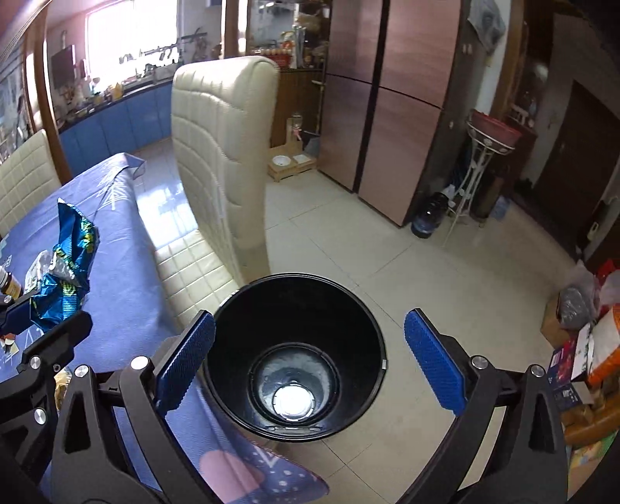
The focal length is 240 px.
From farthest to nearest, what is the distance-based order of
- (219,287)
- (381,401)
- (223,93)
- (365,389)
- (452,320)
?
(452,320) > (381,401) > (219,287) > (365,389) > (223,93)

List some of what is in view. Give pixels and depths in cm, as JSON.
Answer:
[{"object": "black trash bin", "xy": [295, 357], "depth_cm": 46.5}, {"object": "cream padded chair", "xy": [221, 155], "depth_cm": 27.6}]

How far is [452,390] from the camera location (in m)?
0.061

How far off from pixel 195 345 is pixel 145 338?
15.2cm

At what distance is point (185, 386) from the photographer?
0.074 metres

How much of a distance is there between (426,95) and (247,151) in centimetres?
106.8

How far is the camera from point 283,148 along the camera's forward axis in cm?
179.1

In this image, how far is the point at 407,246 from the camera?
134.4cm

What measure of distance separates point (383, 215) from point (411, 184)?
13.91 inches

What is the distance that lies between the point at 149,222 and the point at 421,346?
178.2 cm

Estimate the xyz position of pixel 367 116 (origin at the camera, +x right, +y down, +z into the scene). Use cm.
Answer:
(33.9, -77.2, 121.2)

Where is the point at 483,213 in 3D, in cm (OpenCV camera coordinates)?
(135.7, -27.9, 149.6)

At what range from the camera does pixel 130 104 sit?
179.4 centimetres

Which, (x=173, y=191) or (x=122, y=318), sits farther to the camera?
(x=173, y=191)

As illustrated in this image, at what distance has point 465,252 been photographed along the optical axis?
4.411ft

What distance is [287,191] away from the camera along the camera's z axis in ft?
5.372

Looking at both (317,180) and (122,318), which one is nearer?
(122,318)

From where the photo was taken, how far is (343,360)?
16.44 inches
